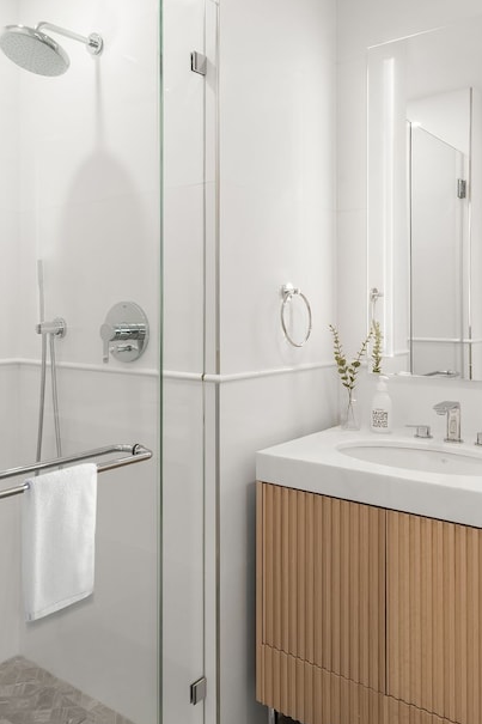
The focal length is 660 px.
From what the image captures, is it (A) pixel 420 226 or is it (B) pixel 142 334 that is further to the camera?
(A) pixel 420 226

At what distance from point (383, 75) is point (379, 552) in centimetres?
157

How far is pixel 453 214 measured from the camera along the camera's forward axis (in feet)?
6.99

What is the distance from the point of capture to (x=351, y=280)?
2.39m

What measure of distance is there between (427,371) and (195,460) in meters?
0.87

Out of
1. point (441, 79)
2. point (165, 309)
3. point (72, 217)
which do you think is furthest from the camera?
point (441, 79)

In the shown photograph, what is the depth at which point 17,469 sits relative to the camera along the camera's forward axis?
1.40 metres

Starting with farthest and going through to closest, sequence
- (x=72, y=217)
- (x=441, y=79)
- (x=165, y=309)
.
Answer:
(x=441, y=79) > (x=165, y=309) > (x=72, y=217)

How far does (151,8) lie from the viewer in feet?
5.36

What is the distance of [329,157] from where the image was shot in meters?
2.35

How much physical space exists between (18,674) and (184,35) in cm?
162

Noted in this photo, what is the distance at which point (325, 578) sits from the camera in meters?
1.83

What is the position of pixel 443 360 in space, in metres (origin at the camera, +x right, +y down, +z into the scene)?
(0.67, -0.01, 2.20)

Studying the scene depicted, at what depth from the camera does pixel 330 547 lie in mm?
1813

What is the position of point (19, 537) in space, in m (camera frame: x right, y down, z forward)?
(-0.47, 0.37, 1.41)

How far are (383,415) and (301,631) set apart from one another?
0.73 m

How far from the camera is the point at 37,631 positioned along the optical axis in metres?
1.46

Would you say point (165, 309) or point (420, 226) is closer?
point (165, 309)

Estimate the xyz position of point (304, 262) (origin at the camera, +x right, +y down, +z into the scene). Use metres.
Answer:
(0.22, -0.34, 2.24)

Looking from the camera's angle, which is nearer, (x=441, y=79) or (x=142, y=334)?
(x=142, y=334)

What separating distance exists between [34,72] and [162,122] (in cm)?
41

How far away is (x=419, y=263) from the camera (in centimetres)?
223

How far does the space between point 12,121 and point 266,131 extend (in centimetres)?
91
